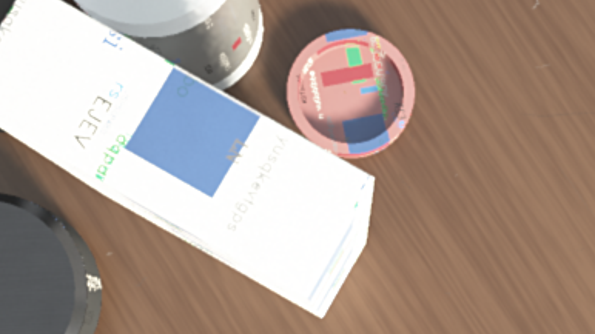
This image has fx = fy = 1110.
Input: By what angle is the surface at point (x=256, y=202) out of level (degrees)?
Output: 0°
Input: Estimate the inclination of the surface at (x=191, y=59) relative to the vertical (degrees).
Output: 0°
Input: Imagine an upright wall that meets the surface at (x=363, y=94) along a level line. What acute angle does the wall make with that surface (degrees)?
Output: 90°
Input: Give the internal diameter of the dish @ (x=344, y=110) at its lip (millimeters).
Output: 47 millimeters
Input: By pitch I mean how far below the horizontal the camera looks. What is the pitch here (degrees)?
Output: 80°
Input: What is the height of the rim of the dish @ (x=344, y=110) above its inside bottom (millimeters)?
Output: 10 millimeters
